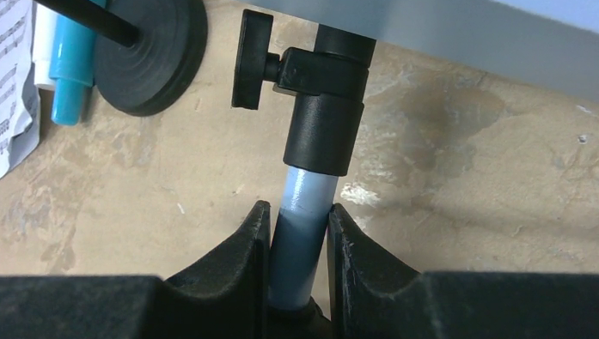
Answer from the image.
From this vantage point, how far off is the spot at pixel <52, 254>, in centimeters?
Around 31.9 cm.
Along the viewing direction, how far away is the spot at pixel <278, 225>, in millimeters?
It's 137 mm away.
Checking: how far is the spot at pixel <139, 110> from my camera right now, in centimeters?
27.6 cm from the camera.
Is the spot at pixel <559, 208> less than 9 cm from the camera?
Nope
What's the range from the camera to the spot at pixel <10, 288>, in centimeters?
The camera is 3.4 cm from the spot at pixel <10, 288>.
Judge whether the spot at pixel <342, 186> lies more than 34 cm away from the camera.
Nope
